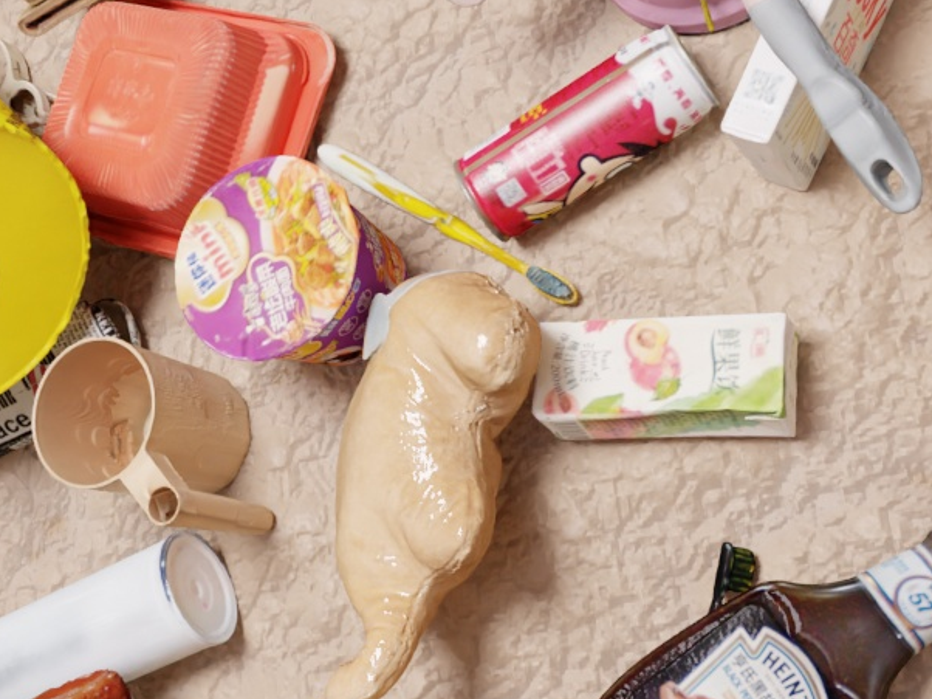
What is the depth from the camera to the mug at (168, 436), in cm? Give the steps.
Opposite edges: (32, 427), (275, 515)
Actual size across the line of sight ≈ 14.6 cm
Size in the image = √((275 − 32)² + (515 − 427)²) = 258 px
Focal length ≈ 1420 px
Distance from the camera = focal length × actual size ÷ size in the image = 1420 × 14.6 ÷ 258 = 80.4 cm
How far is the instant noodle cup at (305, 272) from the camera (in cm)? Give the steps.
Opposite edges: (174, 259), (405, 260)
Actual size across the line of sight ≈ 12.8 cm
Size in the image = √((405 − 174)² + (260 − 259)²) = 231 px
Distance from the camera = focal length × actual size ÷ size in the image = 1420 × 12.8 ÷ 231 = 78.7 cm
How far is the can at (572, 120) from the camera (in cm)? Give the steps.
Opposite edges: (476, 207), (696, 63)
Actual size across the line of sight ≈ 13.8 cm
Size in the image = √((696 − 476)² + (207 − 63)²) = 263 px
Distance from the camera = focal length × actual size ÷ size in the image = 1420 × 13.8 ÷ 263 = 74.5 cm
